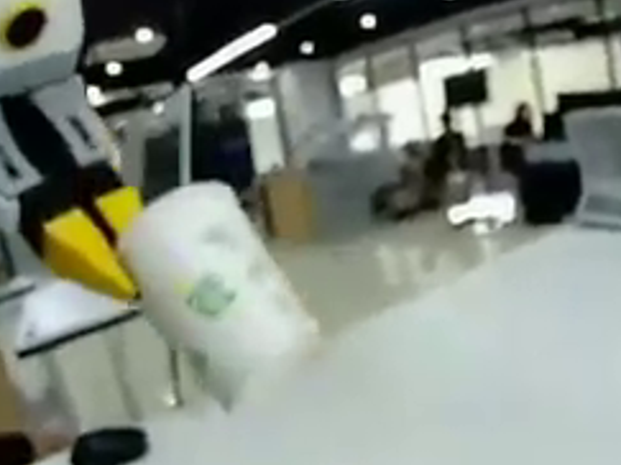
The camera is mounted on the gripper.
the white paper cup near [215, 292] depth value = 21.2 cm
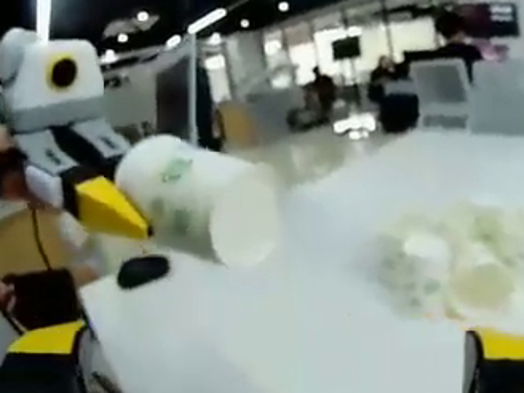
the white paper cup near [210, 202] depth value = 14.9 cm
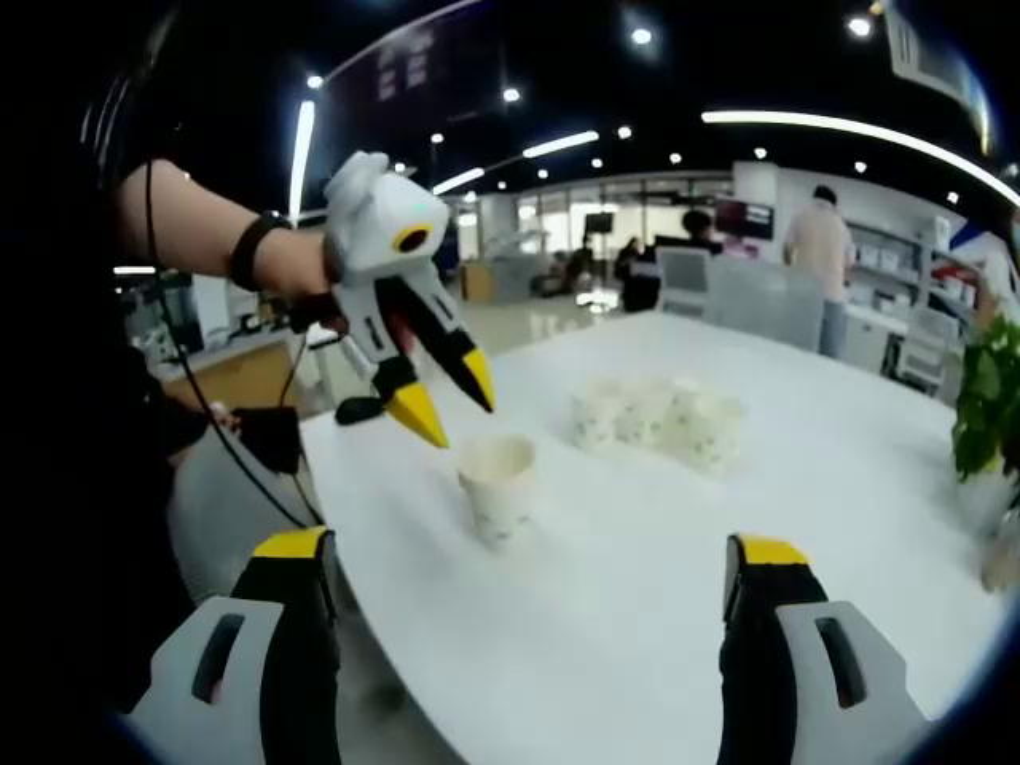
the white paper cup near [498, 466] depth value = 30.4 cm
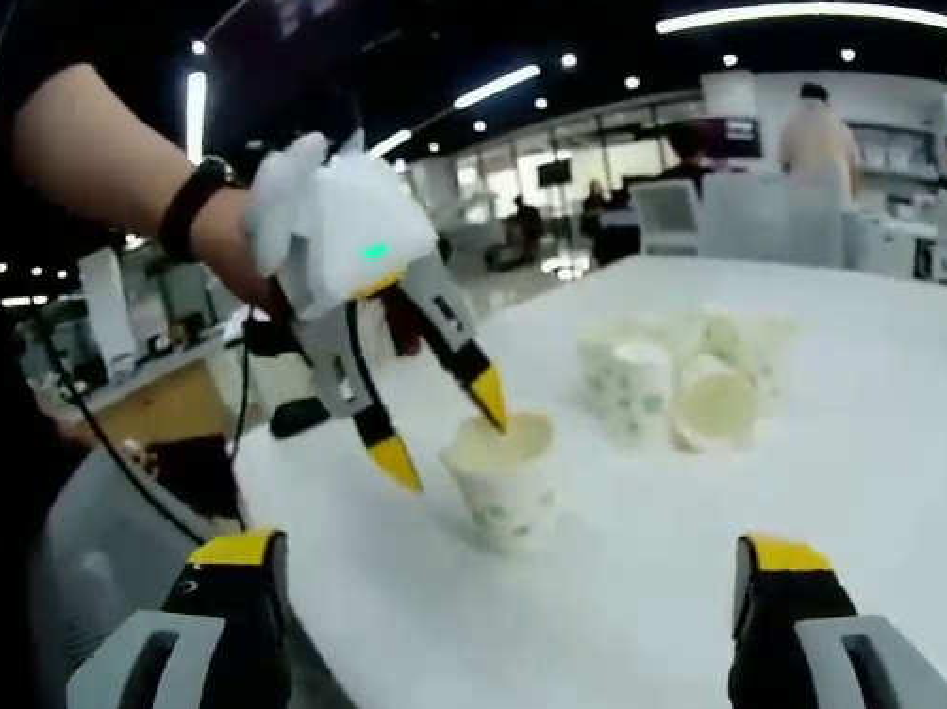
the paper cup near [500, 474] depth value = 22.0 cm
